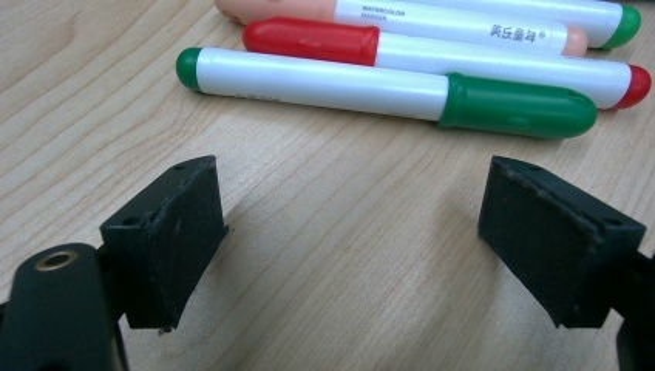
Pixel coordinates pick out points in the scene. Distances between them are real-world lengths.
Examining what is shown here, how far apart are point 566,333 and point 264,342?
0.263 feet

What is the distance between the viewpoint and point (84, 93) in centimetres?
12.1

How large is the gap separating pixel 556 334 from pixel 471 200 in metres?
0.042

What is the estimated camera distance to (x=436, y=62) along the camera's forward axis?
111 millimetres

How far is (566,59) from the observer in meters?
0.110

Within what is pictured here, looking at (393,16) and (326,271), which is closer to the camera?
(326,271)

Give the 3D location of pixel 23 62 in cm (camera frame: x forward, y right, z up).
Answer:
(12.7, -11.5, 4.7)

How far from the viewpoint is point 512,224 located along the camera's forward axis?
0.244ft

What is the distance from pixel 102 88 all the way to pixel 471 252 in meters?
0.138

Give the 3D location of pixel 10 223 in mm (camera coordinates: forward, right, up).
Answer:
(100, -96, -11)

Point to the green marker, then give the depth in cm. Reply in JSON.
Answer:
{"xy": [386, 91], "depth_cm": 10.5}

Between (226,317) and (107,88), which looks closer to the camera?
(226,317)

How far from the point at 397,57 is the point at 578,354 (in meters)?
0.099

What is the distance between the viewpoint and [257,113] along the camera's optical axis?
11.8 centimetres

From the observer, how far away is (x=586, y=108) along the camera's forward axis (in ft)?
0.331

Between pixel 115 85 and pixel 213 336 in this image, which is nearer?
pixel 213 336

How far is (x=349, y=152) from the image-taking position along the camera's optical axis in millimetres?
111

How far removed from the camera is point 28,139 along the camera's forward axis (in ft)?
0.369
